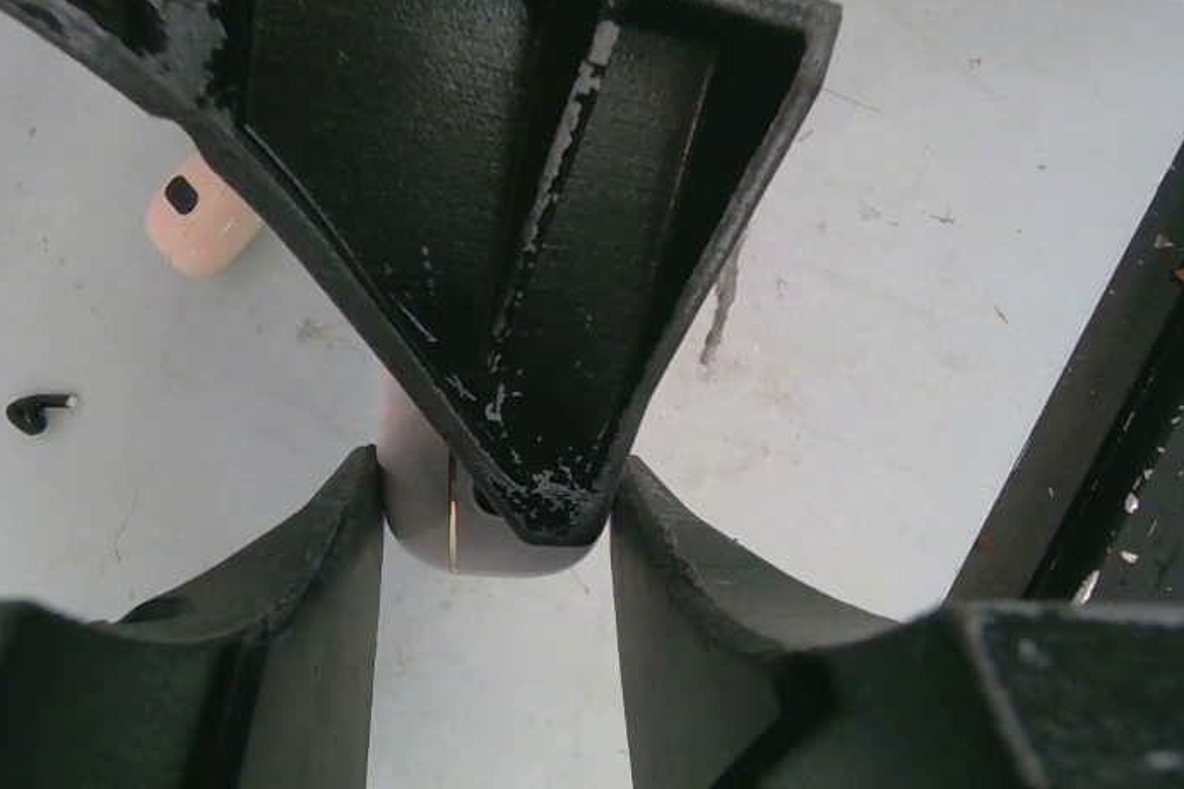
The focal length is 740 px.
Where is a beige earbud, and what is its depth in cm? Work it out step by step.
Position in the image: (204, 225)
Edge pixels: (163, 188), (232, 257)
Size in the image = sqrt((232 - 163)^2 + (257 - 188)^2) = 98 px
Real size ≈ 4.1 cm
Depth = focal length * real size / size in the image = 740 * 4.1 / 98 = 31.0 cm
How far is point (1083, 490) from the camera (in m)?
0.250
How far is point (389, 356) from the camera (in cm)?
9.1
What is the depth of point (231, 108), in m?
0.072
